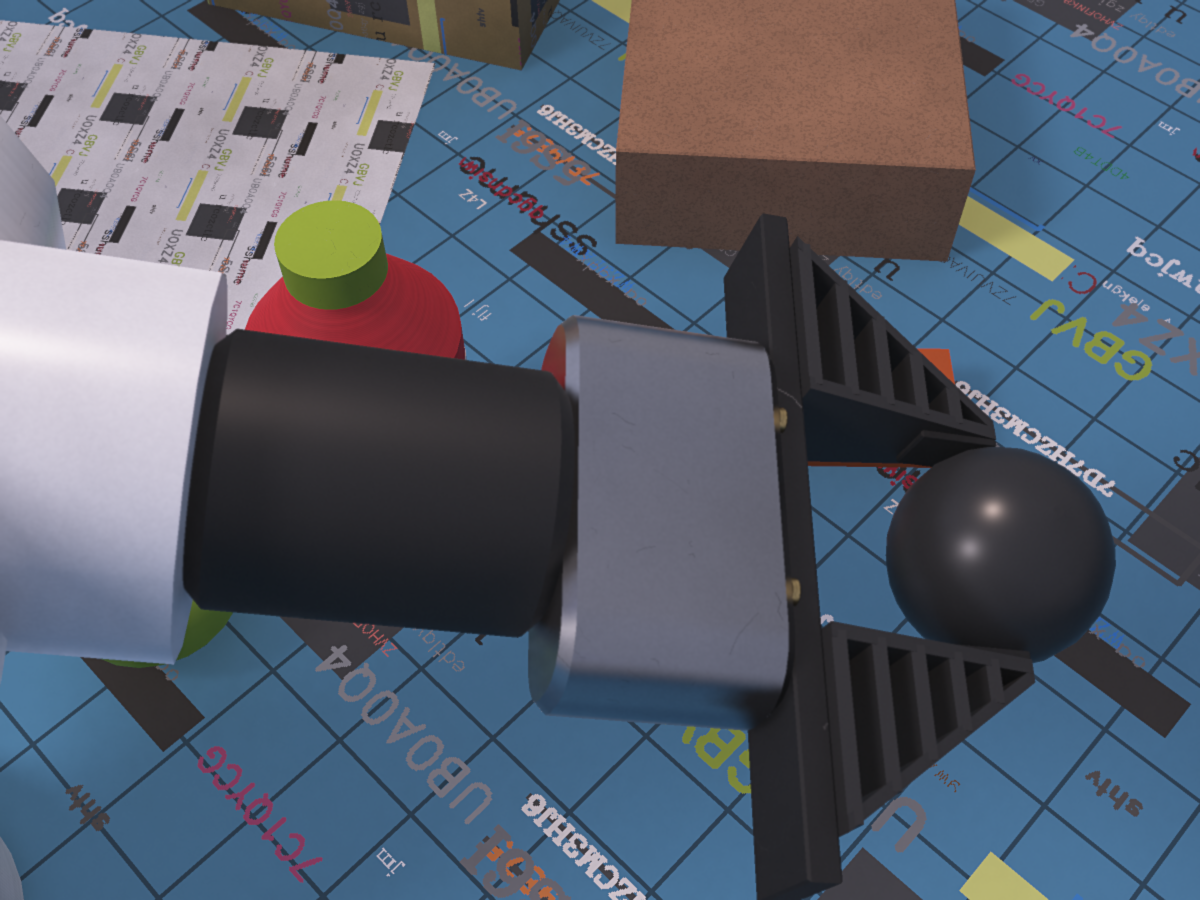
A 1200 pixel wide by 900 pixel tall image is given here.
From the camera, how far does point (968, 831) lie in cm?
40.7

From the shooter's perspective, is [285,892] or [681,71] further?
[681,71]

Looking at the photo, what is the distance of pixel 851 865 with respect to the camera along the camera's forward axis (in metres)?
0.401

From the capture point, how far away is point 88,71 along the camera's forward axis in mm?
614

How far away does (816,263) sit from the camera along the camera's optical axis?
0.258 metres

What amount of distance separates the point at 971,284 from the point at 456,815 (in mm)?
298

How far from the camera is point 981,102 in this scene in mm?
599

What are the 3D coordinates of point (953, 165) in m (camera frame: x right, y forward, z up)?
(0.136, 0.500, 0.109)

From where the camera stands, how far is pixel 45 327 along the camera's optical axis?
0.622ft

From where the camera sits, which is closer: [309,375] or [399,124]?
[309,375]

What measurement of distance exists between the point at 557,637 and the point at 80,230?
0.424m

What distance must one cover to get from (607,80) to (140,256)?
0.740 ft

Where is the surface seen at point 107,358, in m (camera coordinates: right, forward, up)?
(-0.072, 0.189, 0.013)

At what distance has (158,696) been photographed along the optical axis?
434mm

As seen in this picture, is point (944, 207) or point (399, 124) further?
point (399, 124)

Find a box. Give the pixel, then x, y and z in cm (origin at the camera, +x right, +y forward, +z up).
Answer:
(794, 125), at (7.7, 51.3, 12.8)

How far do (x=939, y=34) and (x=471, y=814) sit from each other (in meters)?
0.367

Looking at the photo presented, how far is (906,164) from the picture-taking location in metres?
0.500
